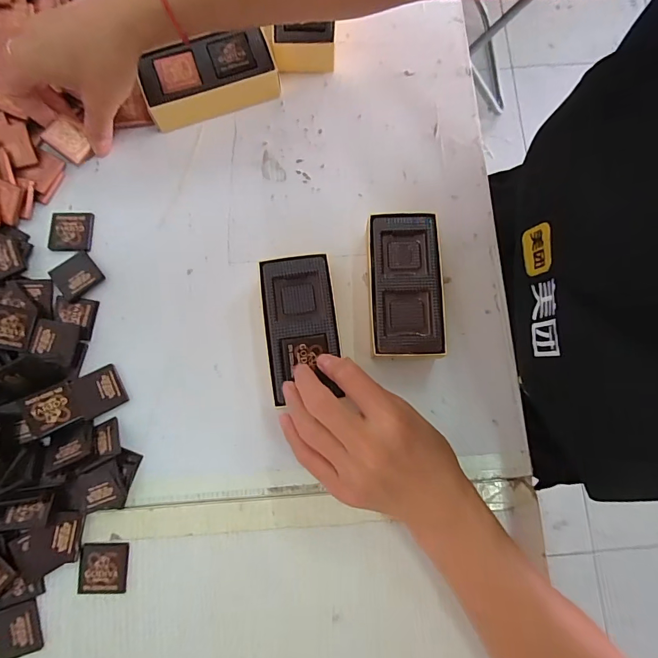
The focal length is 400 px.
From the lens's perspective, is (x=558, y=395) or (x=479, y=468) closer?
(x=558, y=395)

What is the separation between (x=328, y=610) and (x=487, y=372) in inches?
8.65

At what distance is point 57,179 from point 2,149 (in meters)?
0.044

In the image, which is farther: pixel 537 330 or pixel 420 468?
pixel 537 330

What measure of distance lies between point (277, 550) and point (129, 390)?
17.1 cm

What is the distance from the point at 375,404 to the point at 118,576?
0.233 meters

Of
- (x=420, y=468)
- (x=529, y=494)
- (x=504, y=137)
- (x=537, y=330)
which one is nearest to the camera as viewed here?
(x=420, y=468)

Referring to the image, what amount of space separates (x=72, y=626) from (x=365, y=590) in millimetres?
215

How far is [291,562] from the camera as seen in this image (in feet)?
0.991

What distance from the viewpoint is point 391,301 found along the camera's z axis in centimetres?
30.9

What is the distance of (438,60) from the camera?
1.248 feet

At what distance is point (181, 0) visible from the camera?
0.885 feet

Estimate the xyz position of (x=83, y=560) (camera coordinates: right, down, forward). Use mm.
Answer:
(-182, 171, 296)

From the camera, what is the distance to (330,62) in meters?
0.360

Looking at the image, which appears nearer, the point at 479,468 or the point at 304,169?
the point at 479,468

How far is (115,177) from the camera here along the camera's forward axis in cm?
35.5

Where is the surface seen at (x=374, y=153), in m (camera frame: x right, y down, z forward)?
(0.041, -0.158, 0.361)

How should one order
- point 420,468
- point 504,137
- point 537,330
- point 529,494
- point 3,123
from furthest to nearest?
point 504,137 → point 3,123 → point 529,494 → point 537,330 → point 420,468

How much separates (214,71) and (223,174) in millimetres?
84

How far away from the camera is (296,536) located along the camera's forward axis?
11.98 inches

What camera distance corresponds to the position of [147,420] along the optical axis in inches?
12.53

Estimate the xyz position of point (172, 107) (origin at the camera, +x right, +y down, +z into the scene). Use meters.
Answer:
(-0.132, -0.187, 0.337)

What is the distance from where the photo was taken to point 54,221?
0.343 m
